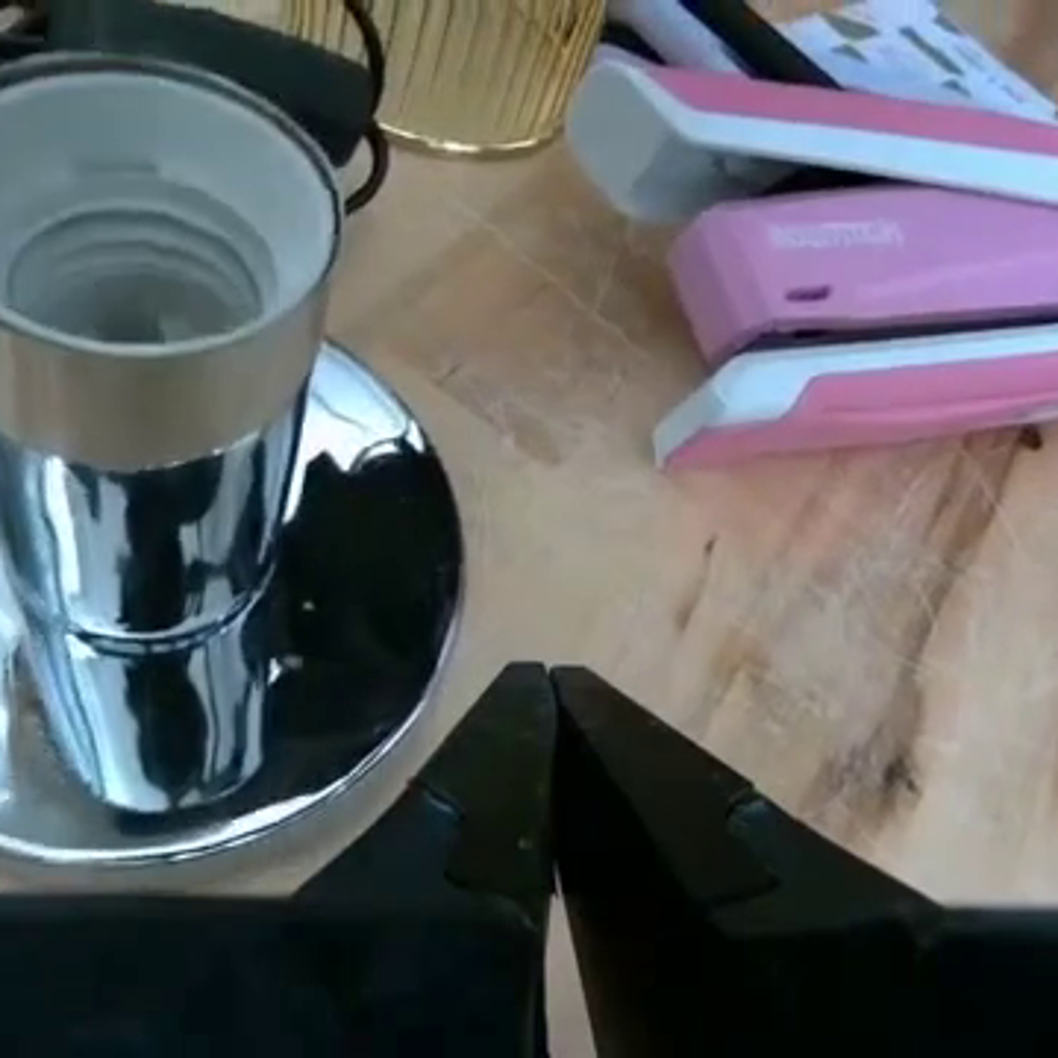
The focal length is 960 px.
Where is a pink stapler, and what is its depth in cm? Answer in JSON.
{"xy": [950, 251], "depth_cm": 19.5}
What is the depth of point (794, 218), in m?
0.19
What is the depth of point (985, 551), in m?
0.20
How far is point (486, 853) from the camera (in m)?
0.06
